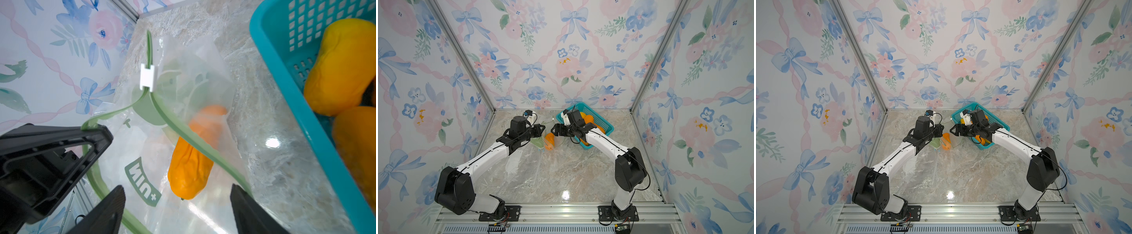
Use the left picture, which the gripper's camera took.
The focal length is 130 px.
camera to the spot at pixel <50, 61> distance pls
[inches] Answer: 17.6in.
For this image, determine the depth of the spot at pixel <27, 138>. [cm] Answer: 9.9cm.
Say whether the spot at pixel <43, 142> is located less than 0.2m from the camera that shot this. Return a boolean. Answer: True
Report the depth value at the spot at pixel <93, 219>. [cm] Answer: 6.0cm.
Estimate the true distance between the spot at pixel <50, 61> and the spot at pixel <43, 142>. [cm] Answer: 52.4cm.
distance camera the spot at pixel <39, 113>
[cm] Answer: 45.4cm.
